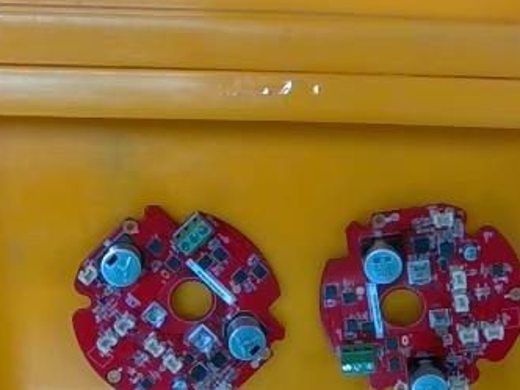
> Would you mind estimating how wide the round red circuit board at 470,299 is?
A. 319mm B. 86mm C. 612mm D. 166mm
B. 86mm
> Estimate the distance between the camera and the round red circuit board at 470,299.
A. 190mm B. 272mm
B. 272mm
